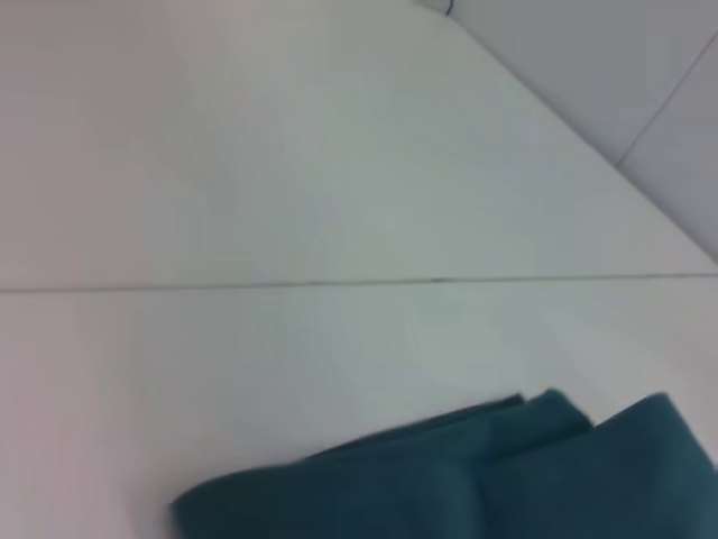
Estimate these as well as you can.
* **the point at x=28, y=27 → the shirt located at x=505, y=484 length:** 0.433 m
* **the point at x=76, y=209 distance to camera:** 0.363 m
* **nearer of the shirt located at x=505, y=484 and the point at x=302, y=193:** the shirt located at x=505, y=484
* **distance between the point at x=76, y=209 and the point at x=405, y=61:** 0.544 m
